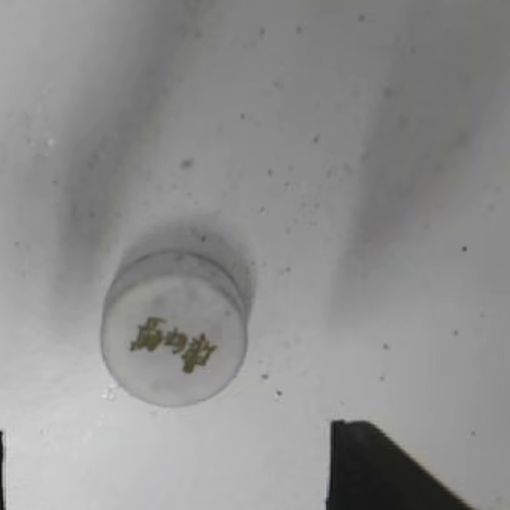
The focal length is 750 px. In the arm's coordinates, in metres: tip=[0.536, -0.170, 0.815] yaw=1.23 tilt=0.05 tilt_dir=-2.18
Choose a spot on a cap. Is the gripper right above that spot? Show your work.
Cap: pixel (175, 337)
Spot straight below the gripper: (174, 379)
Error right in the picture ≈ 0.000 m
Error up in the picture ≈ 0.009 m
Picture right, in the arm's axes = (cos(yaw), sin(yaw)) = (cos(1.23), sin(1.23)) = (0.334, 0.942)
Picture up, in the arm's axes = (-sin(yaw), cos(yaw)) = (-0.942, 0.334)
Move = error right * picture right + error up * picture up = 0.000 * (0.334, 0.942) + 0.009 * (-0.942, 0.334) = (-0.008, 0.003) m
Goal = tip + move = (0.536, -0.170) + (-0.008, 0.003) = (0.528, -0.167) m
Length of the move = sqrt((-0.008)^2 + 0.003^2) = 0.009 m
Lined up (within 0.02 m)? 0.009 < 0.02, so yes
